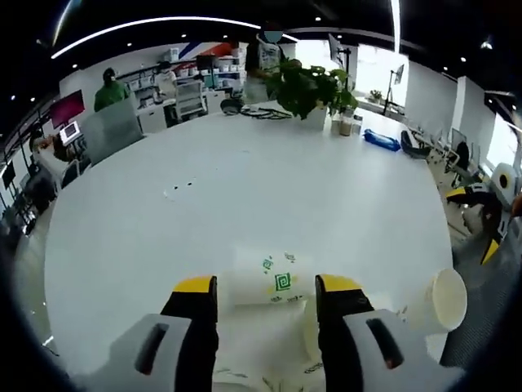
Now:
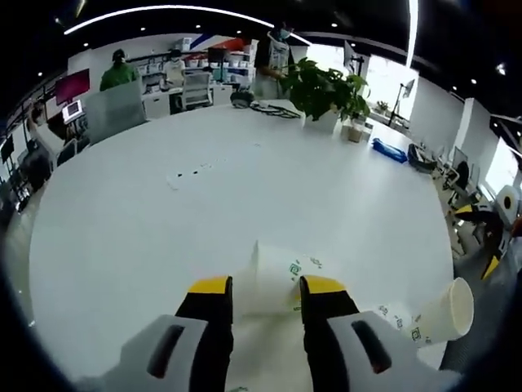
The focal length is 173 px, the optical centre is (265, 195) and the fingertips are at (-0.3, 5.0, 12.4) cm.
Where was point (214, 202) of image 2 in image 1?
[208, 210]
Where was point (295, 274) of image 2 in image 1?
[268, 268]
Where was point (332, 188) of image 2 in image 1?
[321, 185]
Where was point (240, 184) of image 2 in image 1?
[231, 190]
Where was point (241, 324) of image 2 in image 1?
[232, 316]
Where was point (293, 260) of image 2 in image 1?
[266, 257]
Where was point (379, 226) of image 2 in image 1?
[371, 218]
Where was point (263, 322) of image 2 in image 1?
[250, 312]
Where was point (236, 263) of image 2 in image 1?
[227, 266]
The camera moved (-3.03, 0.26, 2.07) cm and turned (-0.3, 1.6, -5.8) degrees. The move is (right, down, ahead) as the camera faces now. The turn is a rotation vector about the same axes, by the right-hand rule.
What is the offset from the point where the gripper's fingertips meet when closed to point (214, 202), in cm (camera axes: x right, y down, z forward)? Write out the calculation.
In image 1: (208, 210)
Lens distortion: too large to triangulate
Depth by eye ≈ 27.0 cm
Right of the camera ≈ -8.1 cm
Down from the camera ≈ 1.0 cm
Offset = (right, down, depth) - fingertips = (-8.1, 1.0, 27.0) - (-0.3, 5.0, 12.4) = (-7.8, -4.0, 14.6) cm
Between the fingers? no
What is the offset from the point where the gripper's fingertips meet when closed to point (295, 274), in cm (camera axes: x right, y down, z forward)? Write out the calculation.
In image 1: (268, 268)
Lens distortion: too large to triangulate
Depth by eye ≈ 12.9 cm
Right of the camera ≈ 2.5 cm
Down from the camera ≈ 6.4 cm
Offset = (right, down, depth) - fingertips = (2.5, 6.4, 12.9) - (-0.3, 5.0, 12.4) = (2.8, 1.4, 0.5) cm
Between the fingers? maybe
